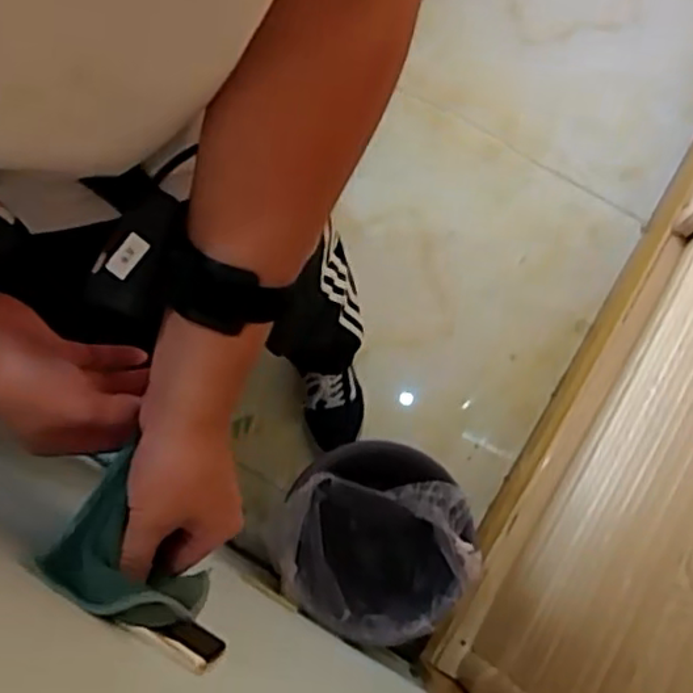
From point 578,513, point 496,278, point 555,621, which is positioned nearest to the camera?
point 555,621

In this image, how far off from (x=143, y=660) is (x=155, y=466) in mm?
276

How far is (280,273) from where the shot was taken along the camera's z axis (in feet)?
1.406

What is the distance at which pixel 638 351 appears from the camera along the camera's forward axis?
1240mm

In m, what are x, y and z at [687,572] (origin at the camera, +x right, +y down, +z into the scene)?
(0.290, 0.193, 0.663)

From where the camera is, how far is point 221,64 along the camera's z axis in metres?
0.373

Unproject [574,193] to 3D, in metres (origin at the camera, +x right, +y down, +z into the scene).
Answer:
(0.421, -0.283, 1.442)

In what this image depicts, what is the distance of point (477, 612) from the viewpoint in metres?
1.205

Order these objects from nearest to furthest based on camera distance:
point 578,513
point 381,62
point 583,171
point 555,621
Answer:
point 381,62 → point 555,621 → point 578,513 → point 583,171

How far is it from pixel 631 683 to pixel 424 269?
3.079ft

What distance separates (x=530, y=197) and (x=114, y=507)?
116.6cm

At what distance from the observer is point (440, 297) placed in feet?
4.813

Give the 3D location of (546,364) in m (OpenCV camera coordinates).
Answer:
(0.360, 0.032, 1.400)

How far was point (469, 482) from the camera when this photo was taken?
53.16 inches

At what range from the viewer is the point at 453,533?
104.9 cm

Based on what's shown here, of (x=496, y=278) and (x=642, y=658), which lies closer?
(x=642, y=658)

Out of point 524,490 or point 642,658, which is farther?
point 524,490

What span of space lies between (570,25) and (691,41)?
0.239m

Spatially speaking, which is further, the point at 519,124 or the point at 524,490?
the point at 519,124

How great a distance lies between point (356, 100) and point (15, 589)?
0.453 m

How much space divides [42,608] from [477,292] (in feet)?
3.344

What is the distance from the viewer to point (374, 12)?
1.270 feet

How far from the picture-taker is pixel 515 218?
57.42 inches
